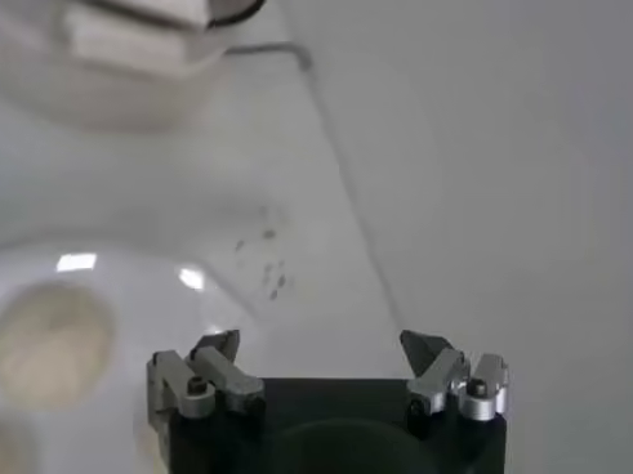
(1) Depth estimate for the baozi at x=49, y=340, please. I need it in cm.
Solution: 30 cm.
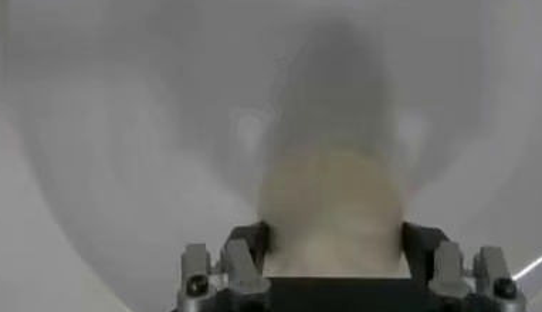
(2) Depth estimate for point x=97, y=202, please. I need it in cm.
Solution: 25 cm.
